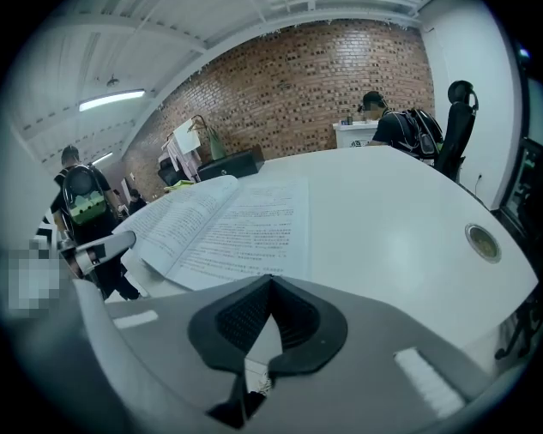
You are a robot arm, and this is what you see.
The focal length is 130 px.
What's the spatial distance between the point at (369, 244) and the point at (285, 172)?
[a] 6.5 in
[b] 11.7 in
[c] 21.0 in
[b] 11.7 in
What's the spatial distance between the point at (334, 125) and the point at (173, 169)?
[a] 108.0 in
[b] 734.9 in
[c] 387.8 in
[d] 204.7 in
[a] 108.0 in
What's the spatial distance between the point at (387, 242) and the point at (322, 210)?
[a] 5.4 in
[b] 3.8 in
[b] 3.8 in
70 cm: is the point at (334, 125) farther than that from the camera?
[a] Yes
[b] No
[a] Yes
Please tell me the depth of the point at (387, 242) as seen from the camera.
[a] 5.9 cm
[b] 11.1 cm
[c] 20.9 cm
[b] 11.1 cm
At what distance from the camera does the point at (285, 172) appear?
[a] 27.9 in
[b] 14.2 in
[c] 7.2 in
[b] 14.2 in
